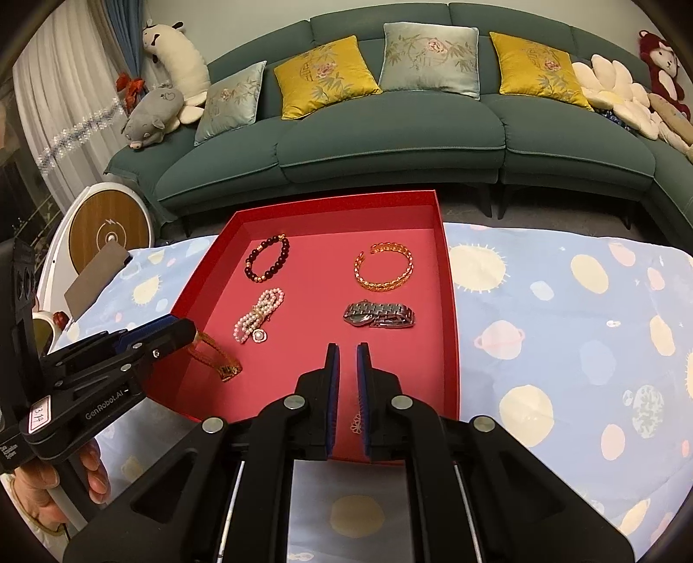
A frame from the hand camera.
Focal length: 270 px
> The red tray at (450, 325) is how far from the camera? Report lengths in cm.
Maybe 15.9 cm.
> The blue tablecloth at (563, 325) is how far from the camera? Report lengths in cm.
Roughly 16.6 cm.
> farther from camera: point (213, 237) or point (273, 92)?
Point (273, 92) lies farther out.
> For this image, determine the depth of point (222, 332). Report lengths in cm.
Roughly 24.3 cm from the viewpoint.
